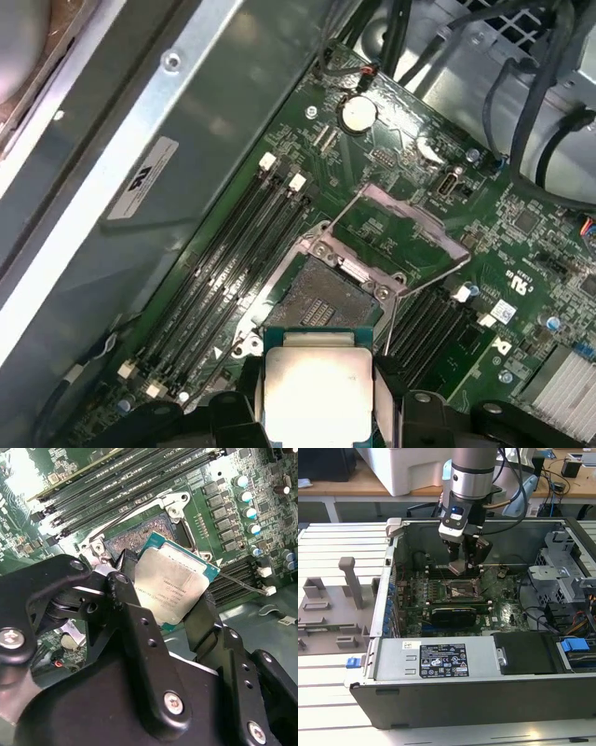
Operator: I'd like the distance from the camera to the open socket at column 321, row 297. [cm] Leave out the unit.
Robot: 22.7
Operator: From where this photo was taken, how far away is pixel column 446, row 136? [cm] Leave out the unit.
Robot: 22.4
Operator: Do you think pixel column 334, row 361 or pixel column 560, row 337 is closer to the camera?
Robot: pixel column 334, row 361
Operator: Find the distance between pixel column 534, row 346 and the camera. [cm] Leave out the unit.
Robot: 23.1
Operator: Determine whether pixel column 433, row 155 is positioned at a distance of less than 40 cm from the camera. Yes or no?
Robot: yes
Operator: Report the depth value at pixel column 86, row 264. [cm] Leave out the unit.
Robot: 11.7
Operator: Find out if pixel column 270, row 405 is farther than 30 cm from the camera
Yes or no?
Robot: no
